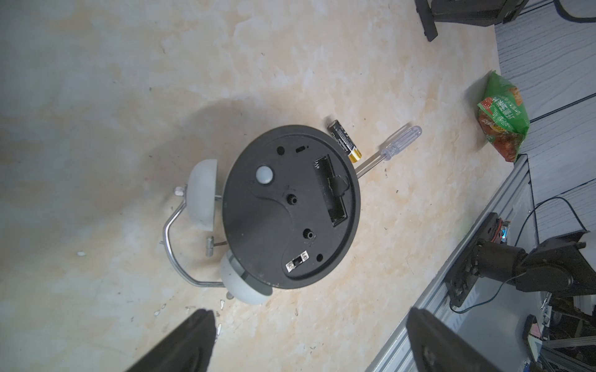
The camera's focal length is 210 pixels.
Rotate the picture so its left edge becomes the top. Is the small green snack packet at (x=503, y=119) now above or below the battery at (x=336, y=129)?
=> Below
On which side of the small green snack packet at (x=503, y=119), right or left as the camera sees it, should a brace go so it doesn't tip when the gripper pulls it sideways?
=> Left
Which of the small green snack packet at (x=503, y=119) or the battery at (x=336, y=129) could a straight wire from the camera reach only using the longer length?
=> The small green snack packet
